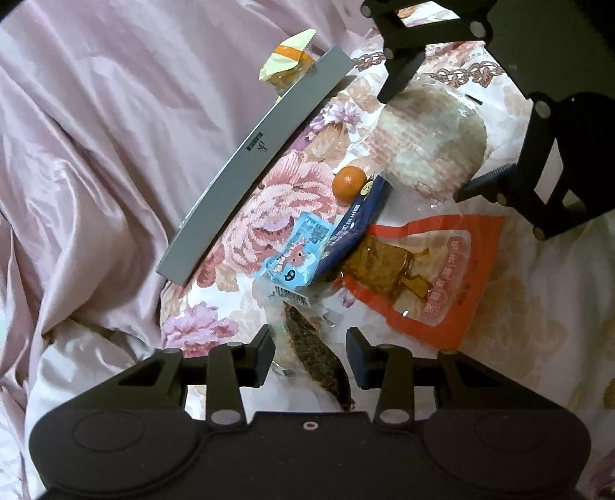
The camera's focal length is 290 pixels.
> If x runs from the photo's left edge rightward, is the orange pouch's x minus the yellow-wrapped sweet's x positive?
yes
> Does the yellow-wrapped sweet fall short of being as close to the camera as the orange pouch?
yes
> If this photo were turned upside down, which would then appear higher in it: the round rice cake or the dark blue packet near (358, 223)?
the dark blue packet
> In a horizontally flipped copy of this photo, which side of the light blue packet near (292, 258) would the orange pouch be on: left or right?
left
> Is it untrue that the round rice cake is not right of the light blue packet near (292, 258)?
yes
